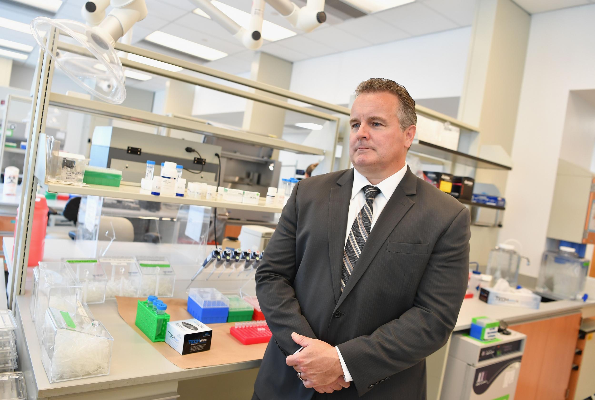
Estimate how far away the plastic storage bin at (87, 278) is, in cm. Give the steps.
Edges: (79, 258), (102, 303)
Actual span ≈ 22.8 cm
Span in pixels = √((102 - 79)² + (303 - 258)²) = 51 px
Focal length ≈ 420 px
Depth = focal length · actual span / span in pixels = 420 · 22.8 / 51 = 187.8 cm
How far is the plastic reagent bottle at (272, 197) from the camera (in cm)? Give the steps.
Edges: (272, 187), (269, 205)
Actual span ≈ 10.2 cm
Span in pixels = √((272 - 269)² + (205 - 187)²) = 18 px
Depth = focal length · actual span / span in pixels = 420 · 10.2 / 18 = 238.0 cm
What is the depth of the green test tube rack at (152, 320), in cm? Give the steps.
Edges: (154, 299), (154, 342)
Actual span ≈ 16.6 cm
Span in pixels = 342 - 299 = 43 px
Depth = focal length · actual span / span in pixels = 420 · 16.6 / 43 = 162.1 cm
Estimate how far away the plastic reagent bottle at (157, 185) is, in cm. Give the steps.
Edges: (157, 175), (155, 195)
Actual span ≈ 8.3 cm
Span in pixels = √((157 - 155)² + (195 - 175)²) = 20 px
Depth = focal length · actual span / span in pixels = 420 · 8.3 / 20 = 174.3 cm
